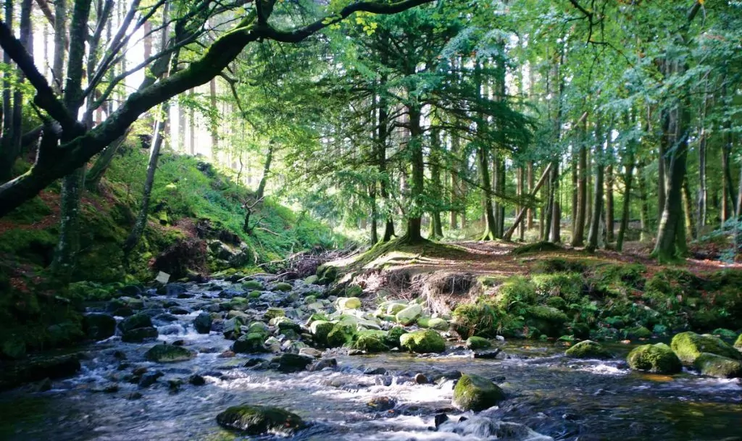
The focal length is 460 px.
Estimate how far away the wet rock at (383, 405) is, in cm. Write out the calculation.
Endpoints: (366, 403), (396, 403)
Actual size ≈ 36.6 cm
Size in pixels = 396 - 366 = 30 px
Depth = focal length * actual size / size in pixels = 460 * 36.6 / 30 = 561.2 cm
